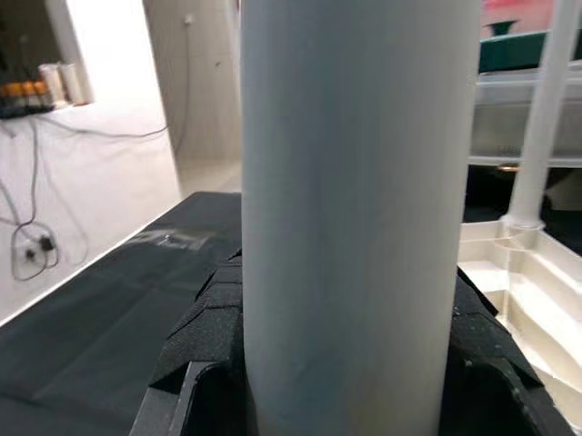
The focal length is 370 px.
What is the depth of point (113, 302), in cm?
54.5
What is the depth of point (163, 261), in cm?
65.3
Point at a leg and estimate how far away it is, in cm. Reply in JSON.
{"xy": [354, 208], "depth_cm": 5.2}
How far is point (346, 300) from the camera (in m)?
0.05
